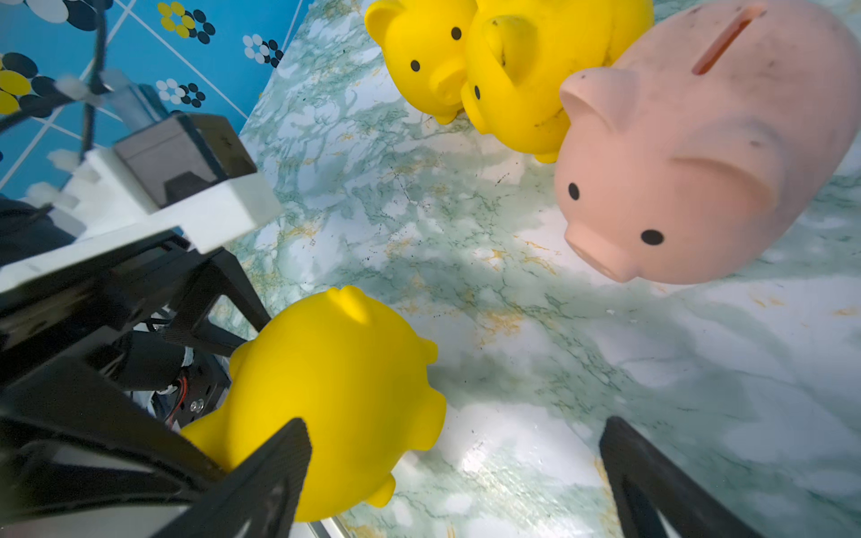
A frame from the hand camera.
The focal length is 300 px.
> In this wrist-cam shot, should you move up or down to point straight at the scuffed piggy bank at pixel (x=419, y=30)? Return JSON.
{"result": "up"}
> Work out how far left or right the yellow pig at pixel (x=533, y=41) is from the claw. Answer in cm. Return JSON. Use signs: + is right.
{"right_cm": 4.4}
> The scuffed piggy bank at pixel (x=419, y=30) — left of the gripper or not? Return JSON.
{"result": true}
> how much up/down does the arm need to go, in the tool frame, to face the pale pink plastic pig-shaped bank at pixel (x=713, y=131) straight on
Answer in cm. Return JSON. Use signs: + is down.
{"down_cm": -8.0}
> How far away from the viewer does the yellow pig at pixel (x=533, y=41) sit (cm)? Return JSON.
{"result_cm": 16.0}
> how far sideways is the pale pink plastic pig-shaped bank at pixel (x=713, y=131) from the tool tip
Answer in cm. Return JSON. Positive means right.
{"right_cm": 8.5}
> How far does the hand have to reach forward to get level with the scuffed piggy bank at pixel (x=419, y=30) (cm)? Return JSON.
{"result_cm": 20.4}
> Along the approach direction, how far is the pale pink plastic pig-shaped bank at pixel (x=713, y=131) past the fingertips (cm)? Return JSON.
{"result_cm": 4.3}
